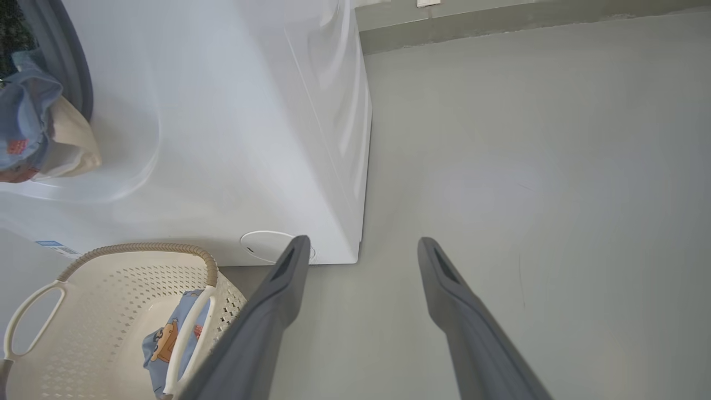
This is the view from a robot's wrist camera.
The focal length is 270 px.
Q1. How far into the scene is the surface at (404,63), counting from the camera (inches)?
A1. 30.9 in, roughly.

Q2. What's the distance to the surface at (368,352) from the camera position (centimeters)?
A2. Its depth is about 35.8 cm.

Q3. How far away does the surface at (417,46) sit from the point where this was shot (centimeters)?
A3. Looks like 82.0 cm.

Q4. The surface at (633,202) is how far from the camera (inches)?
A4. Estimated at 15.6 in.

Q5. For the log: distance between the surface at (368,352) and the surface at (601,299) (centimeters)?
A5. Estimated: 30.6 cm.

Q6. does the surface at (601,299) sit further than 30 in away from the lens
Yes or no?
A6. no

